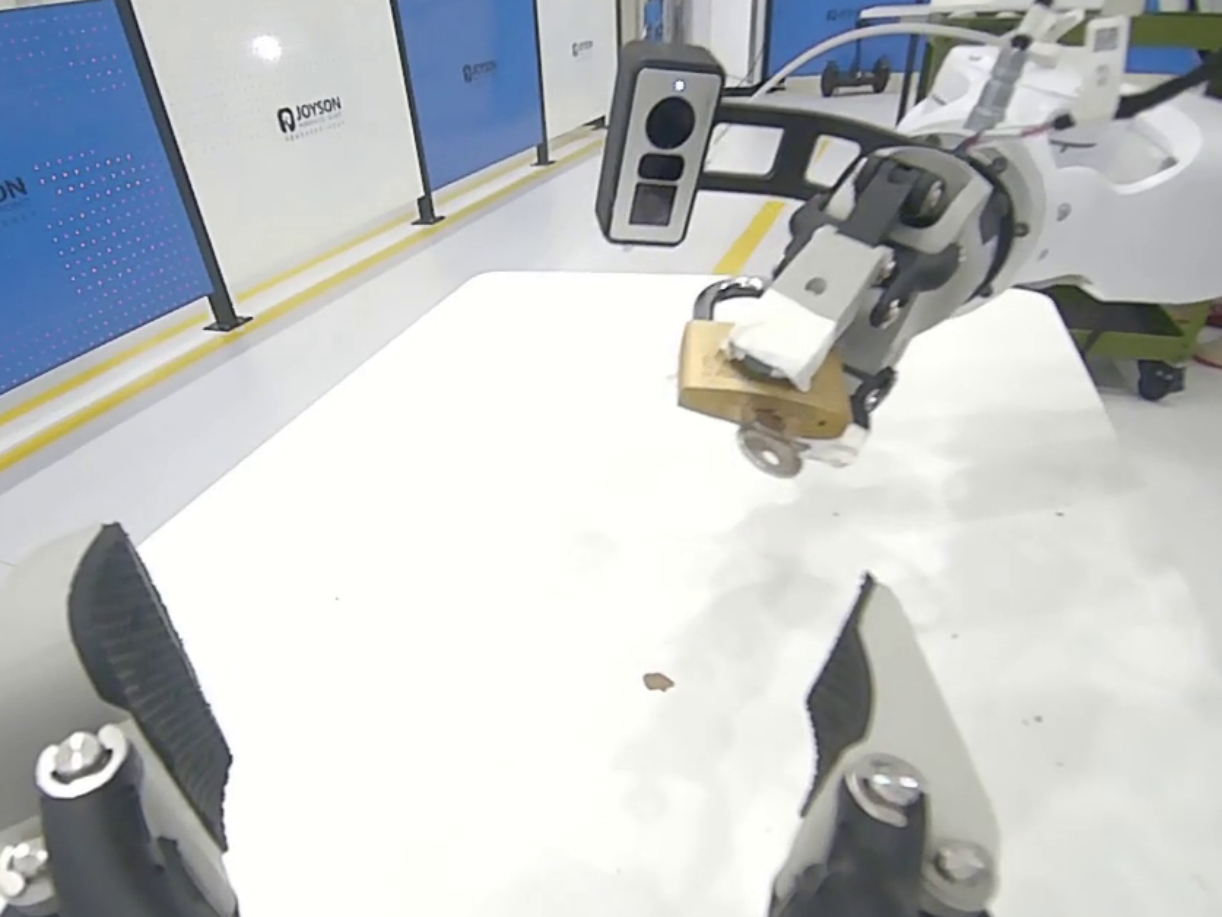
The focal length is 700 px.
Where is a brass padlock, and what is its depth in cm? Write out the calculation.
Position in the image: (711, 383)
Edge pixels: (680, 359), (848, 404)
Size in the image = sqrt((848 - 680)^2 + (404 - 359)^2) = 174 px
Real size: about 4.5 cm
Depth = focal length * real size / size in the image = 700 * 4.5 / 174 = 18.1 cm
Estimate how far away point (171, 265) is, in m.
2.434
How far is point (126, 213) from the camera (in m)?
2.242
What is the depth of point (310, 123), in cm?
284.6
